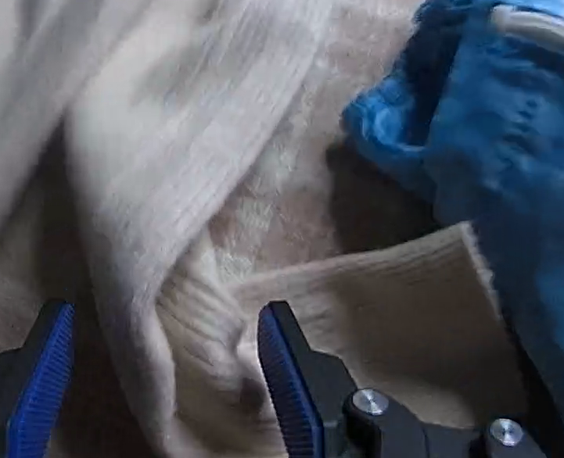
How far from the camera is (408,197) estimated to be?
0.17 meters

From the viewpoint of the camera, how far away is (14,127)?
16.4 centimetres

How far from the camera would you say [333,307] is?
0.468 ft

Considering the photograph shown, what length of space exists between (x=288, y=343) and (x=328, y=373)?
0.49 inches

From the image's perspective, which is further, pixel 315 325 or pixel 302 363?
pixel 315 325

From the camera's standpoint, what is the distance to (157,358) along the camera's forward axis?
125mm

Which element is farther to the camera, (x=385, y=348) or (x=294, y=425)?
(x=385, y=348)

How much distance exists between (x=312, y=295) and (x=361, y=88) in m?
0.09

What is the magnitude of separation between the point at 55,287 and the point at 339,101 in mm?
127

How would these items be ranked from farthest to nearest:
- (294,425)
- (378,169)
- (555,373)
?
(378,169), (555,373), (294,425)

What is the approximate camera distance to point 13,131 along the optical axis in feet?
0.54

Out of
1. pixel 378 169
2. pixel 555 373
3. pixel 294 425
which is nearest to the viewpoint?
pixel 294 425

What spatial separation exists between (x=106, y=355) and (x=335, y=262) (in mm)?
81

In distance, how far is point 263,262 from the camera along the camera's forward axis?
162 millimetres

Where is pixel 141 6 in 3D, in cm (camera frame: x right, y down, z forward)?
(-5.2, -8.7, 16.8)

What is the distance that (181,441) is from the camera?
127mm

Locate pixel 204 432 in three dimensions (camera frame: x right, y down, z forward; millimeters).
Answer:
(-20, 60, 130)

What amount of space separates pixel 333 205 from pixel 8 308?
0.12 meters

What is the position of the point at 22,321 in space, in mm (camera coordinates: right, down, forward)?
(-91, 35, 152)

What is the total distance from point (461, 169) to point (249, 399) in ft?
0.29

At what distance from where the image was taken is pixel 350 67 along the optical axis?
0.621 feet

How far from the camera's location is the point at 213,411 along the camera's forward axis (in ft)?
0.43
